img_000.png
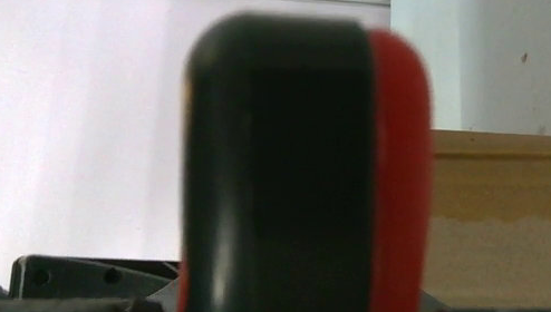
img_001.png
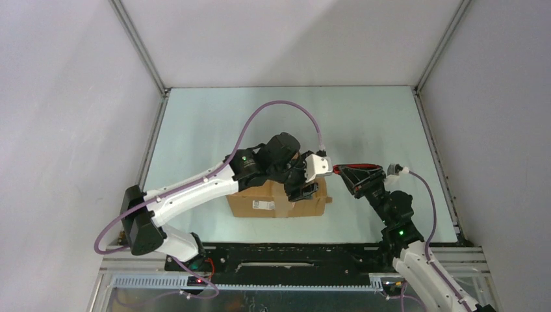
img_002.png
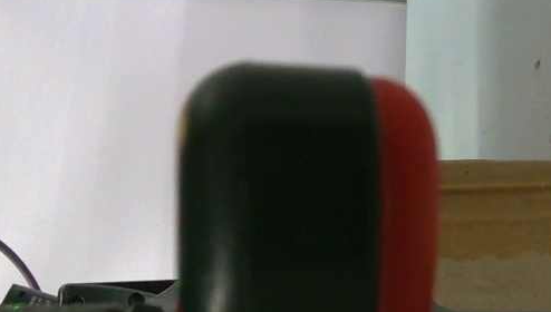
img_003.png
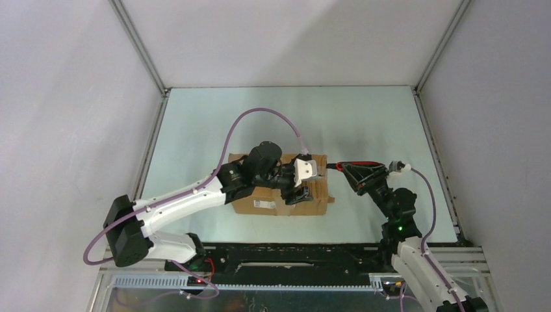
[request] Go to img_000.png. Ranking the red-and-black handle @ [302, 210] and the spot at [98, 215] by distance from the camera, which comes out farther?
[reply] The more distant is the spot at [98, 215].
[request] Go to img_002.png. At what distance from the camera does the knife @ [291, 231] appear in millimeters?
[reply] It's about 46mm away.
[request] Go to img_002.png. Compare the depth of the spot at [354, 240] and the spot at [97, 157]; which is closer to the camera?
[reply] That would be the spot at [354, 240].
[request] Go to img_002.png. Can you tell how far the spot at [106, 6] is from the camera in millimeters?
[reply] Looks like 997mm.
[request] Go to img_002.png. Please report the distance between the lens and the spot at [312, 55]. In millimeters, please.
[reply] Maybe 972mm.
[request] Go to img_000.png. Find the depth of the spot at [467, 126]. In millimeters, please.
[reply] Roughly 503mm.
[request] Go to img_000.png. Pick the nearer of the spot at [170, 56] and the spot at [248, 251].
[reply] It's the spot at [248, 251].
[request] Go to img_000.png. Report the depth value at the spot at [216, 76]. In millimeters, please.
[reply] The depth is 48mm.
